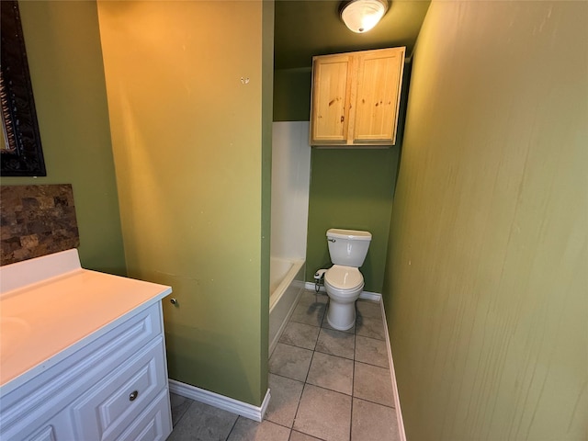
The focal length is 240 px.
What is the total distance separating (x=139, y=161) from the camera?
126 cm

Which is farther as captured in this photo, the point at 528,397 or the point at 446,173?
the point at 446,173

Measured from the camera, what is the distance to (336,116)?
2.14m

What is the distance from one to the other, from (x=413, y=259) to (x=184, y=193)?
4.25 ft

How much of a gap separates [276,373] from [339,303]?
0.76 m

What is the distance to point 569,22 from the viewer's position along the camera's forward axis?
0.43 meters

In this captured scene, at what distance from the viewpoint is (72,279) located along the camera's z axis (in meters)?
1.10

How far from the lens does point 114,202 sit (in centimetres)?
134

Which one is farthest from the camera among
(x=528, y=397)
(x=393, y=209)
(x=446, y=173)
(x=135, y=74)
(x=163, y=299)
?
(x=393, y=209)

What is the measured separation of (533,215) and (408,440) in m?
1.29

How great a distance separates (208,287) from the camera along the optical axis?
1297mm

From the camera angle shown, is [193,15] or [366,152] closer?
[193,15]

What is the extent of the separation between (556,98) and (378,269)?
2340 millimetres

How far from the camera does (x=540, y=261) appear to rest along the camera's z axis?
0.46 meters

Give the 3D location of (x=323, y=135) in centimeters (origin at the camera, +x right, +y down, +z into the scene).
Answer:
(27, -77, 220)

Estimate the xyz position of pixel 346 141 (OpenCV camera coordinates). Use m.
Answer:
(0.47, -0.70, 2.16)

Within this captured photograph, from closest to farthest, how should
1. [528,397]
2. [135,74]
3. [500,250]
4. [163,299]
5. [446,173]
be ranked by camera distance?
[528,397] → [500,250] → [446,173] → [135,74] → [163,299]

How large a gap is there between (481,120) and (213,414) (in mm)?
1866

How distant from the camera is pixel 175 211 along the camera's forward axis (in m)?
1.26

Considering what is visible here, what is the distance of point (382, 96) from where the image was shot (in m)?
1.99

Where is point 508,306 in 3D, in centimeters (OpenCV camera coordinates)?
(47, 19, 54)

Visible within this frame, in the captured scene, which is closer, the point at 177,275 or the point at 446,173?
the point at 446,173

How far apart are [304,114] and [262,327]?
2108 millimetres
